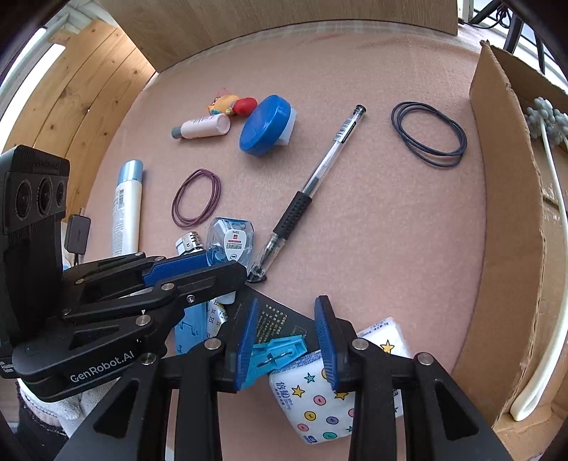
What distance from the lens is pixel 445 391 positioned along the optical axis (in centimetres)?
4.8

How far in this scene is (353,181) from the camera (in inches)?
5.13

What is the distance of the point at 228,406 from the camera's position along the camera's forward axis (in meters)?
0.135

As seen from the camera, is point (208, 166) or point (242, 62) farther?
point (242, 62)

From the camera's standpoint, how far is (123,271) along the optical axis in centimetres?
11.2

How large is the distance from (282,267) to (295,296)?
0.066ft

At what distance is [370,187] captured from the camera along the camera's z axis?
12.6 cm

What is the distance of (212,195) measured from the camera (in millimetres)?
166

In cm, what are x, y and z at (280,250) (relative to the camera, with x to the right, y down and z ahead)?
(-0.3, 0.3, 14.0)

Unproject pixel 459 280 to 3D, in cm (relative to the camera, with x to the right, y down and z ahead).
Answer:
(10.3, 2.0, 9.8)

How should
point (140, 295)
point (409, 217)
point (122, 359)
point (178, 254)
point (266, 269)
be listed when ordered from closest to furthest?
point (122, 359)
point (140, 295)
point (409, 217)
point (266, 269)
point (178, 254)

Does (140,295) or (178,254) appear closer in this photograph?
(140,295)

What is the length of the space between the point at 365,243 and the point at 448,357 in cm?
9.1

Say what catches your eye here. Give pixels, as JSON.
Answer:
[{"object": "cardboard box", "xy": [504, 213]}]

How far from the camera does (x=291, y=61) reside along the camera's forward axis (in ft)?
0.553

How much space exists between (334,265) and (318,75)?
0.169 m

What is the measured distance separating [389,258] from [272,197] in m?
0.086

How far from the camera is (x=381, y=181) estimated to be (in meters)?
0.124
